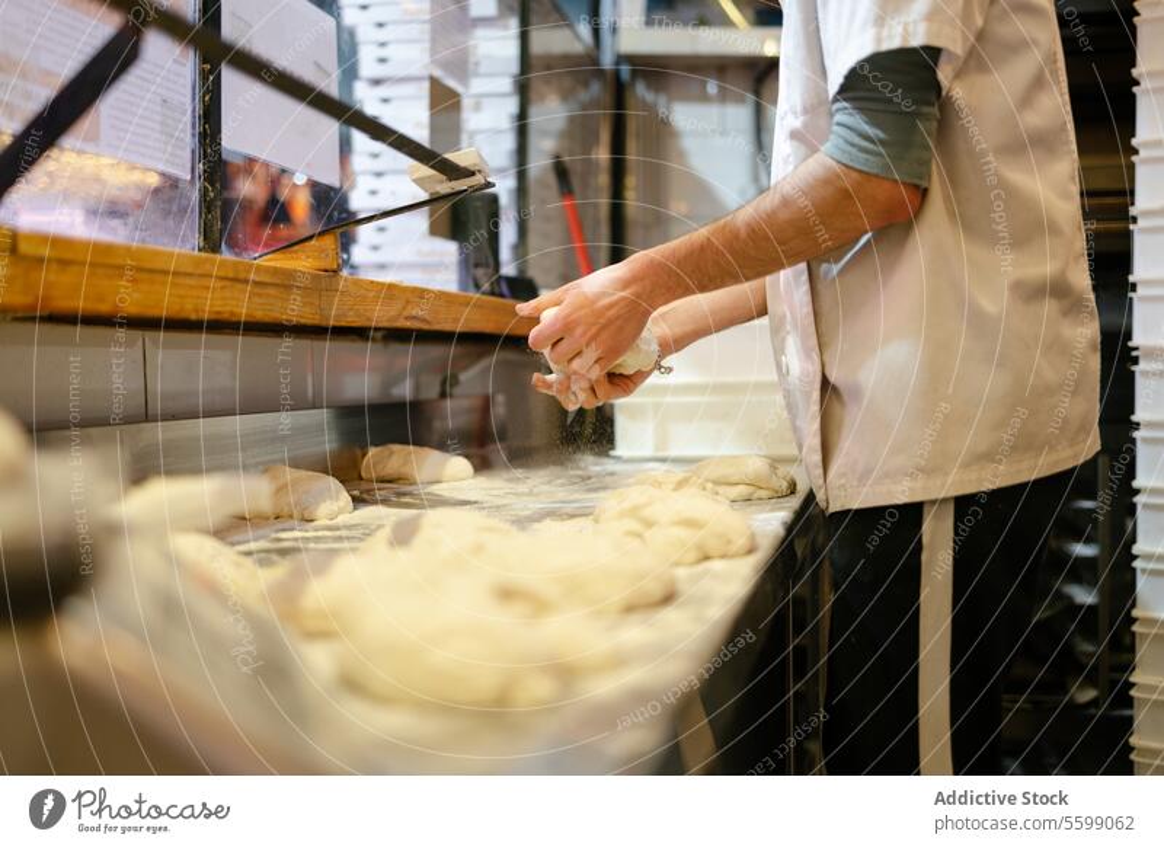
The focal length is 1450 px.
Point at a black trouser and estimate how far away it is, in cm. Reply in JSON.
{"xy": [894, 626], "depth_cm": 142.9}
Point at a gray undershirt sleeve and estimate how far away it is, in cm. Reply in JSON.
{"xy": [888, 115], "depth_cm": 130.2}
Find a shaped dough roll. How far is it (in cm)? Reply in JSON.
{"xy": [728, 478], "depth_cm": 175.1}
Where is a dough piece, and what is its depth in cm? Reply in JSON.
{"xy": [450, 636], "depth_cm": 117.0}
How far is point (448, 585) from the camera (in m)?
1.256
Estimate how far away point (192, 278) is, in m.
1.351
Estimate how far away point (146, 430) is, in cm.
142.3
